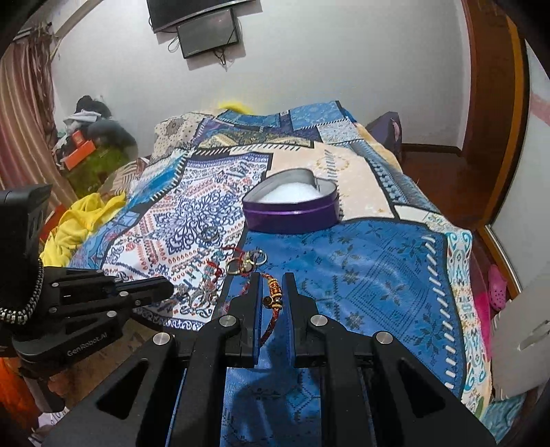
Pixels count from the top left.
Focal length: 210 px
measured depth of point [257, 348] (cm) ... 6.7
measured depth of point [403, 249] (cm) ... 15.1
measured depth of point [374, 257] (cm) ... 15.6
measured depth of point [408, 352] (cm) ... 5.3
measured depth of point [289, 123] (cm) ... 72.8
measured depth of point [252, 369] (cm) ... 11.9
